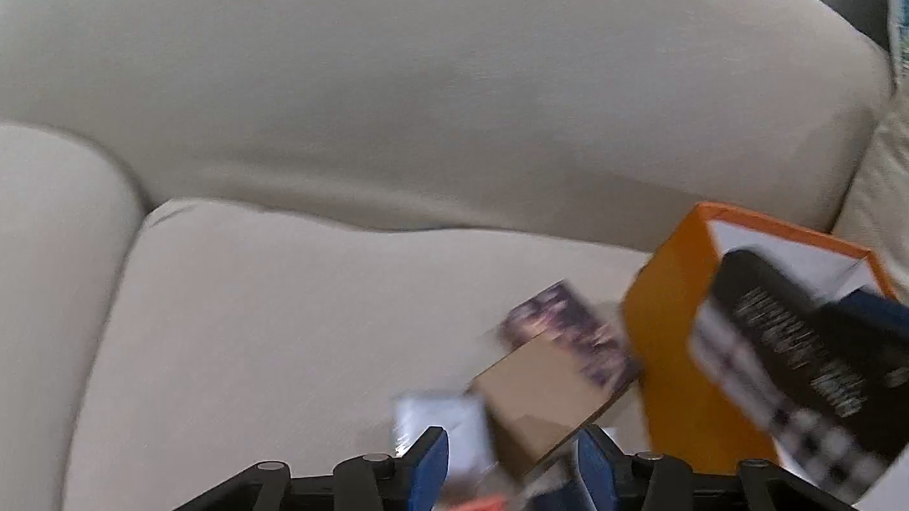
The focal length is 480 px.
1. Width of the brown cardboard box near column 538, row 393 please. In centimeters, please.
6.0 centimeters.
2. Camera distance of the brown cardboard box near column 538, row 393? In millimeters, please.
240 millimeters.
